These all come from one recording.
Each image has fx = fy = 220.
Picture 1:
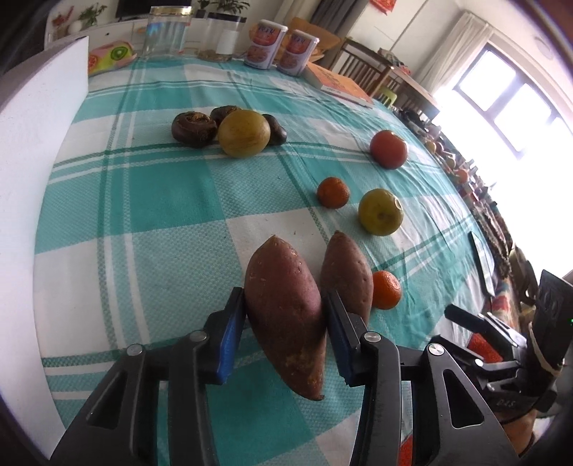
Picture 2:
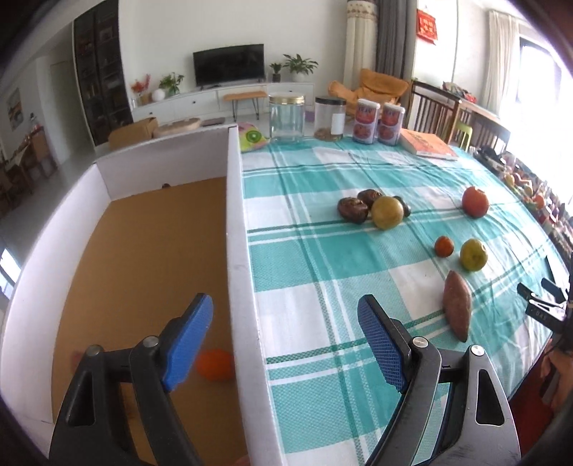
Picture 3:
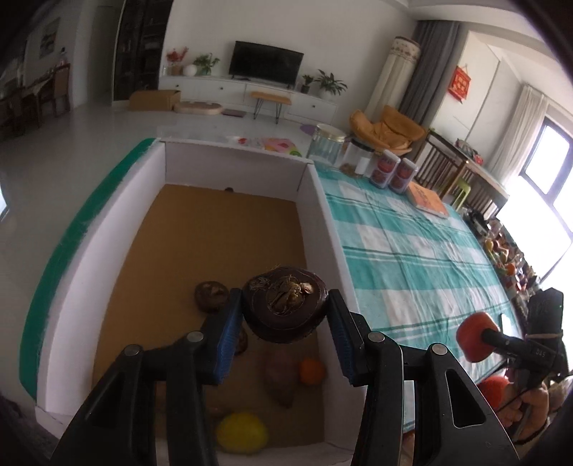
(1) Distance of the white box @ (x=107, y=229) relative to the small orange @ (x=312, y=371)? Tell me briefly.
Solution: Straight-line distance, the small orange @ (x=312, y=371) to the white box @ (x=107, y=229): 296mm.
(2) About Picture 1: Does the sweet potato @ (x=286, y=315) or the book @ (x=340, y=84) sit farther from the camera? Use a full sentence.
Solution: Of the sweet potato @ (x=286, y=315) and the book @ (x=340, y=84), the more remote from the camera is the book.
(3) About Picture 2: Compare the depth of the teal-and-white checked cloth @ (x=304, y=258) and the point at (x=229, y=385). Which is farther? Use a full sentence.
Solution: Measured from the camera, the farther of the teal-and-white checked cloth @ (x=304, y=258) and the point at (x=229, y=385) is the teal-and-white checked cloth @ (x=304, y=258).
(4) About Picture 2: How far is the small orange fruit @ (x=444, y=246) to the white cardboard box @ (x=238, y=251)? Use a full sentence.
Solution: Taking depth into account, the small orange fruit @ (x=444, y=246) and the white cardboard box @ (x=238, y=251) are 282mm apart.
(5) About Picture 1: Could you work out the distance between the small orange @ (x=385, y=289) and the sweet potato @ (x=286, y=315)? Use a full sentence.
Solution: The estimated distance from the sweet potato @ (x=286, y=315) to the small orange @ (x=385, y=289) is 105mm.
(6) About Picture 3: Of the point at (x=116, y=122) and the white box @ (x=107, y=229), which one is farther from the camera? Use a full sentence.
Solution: Of the white box @ (x=107, y=229) and the point at (x=116, y=122), the more remote from the camera is the point at (x=116, y=122).
